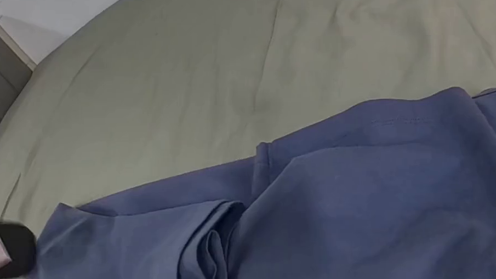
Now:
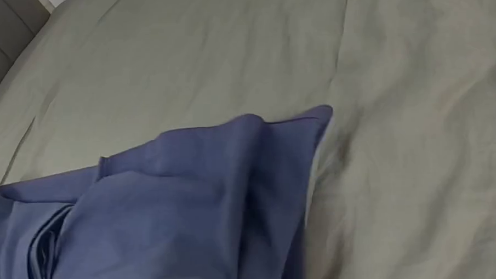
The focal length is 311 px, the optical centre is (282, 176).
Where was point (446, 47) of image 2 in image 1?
[350, 75]
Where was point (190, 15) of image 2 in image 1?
[144, 72]
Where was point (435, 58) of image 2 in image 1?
[338, 87]
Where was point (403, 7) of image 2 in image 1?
[317, 43]
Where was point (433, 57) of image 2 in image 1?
[337, 87]
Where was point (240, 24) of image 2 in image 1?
[182, 79]
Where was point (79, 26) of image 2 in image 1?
[57, 85]
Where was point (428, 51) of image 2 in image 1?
[333, 82]
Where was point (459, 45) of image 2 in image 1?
[362, 71]
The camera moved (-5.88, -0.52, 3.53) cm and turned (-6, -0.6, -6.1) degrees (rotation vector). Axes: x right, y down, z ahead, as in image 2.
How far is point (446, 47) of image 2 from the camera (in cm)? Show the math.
Match in image 1: (350, 75)
Lens distortion: too large to triangulate
Estimated depth ≈ 21.4 cm
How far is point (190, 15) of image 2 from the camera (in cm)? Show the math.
Match in image 1: (144, 72)
Lens distortion: too large to triangulate
Estimated depth ≈ 36.4 cm
